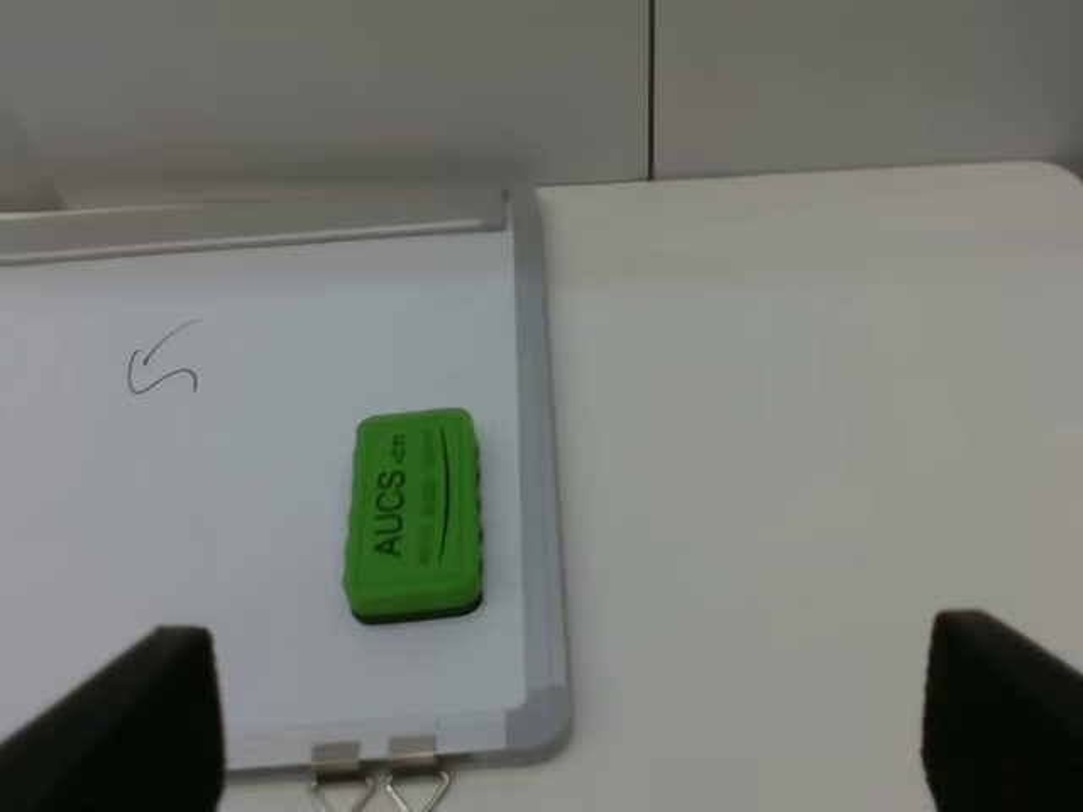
> In the real world, how wide is the eraser? Tell me briefly.
Best guess: 0.059 metres.
